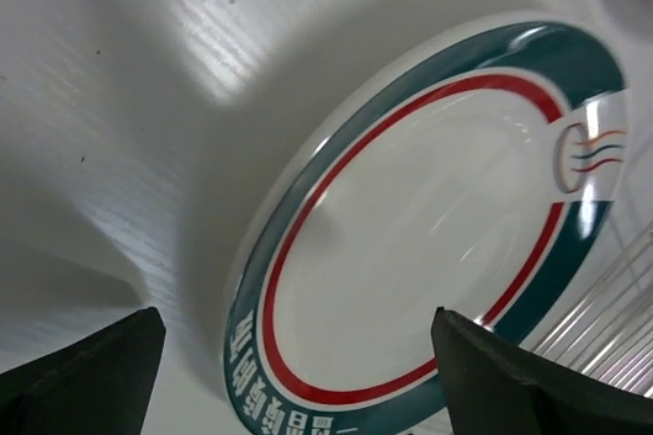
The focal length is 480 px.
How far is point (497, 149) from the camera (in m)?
0.195
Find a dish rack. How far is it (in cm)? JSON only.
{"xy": [620, 337], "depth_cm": 44.5}
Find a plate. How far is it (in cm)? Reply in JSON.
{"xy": [455, 187], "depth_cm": 19.5}
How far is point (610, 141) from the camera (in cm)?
20.5
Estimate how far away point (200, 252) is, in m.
0.150
